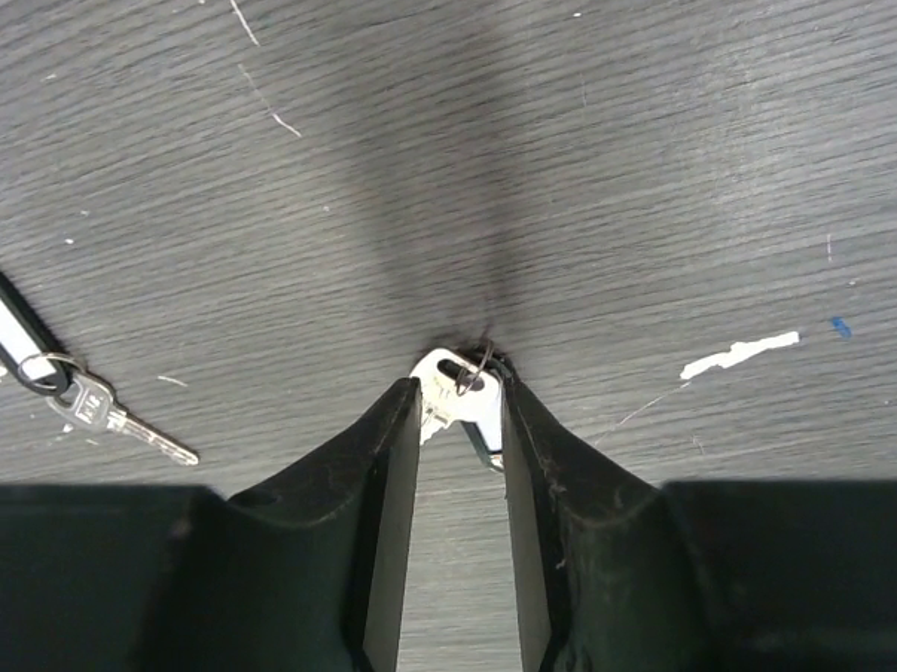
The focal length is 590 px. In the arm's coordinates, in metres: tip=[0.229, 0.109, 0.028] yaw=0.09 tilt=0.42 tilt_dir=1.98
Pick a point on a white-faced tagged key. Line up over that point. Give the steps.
White-faced tagged key: at (448, 378)
Going straight down, the gripper lands at: (468, 359)
Offset right in the image ≈ -0.006 m
Offset up in the image ≈ -0.007 m
Image right, in the arm's axes = (cos(yaw), sin(yaw)) = (cos(0.09), sin(0.09)) = (0.996, 0.090)
Image up, in the arm's axes = (-sin(yaw), cos(yaw)) = (-0.090, 0.996)
Move = offset right × image right + offset up × image up = -0.006 × (0.996, 0.090) + (-0.007) × (-0.090, 0.996) = (-0.005, -0.008) m
Target = tip + move = (0.229, 0.109) + (-0.005, -0.008) = (0.224, 0.101) m
Length of the move = √((-0.005)² + (-0.008)²) = 0.009 m
Lined up to begin with (within 0.02 m)? 0.009 < 0.02, so yes
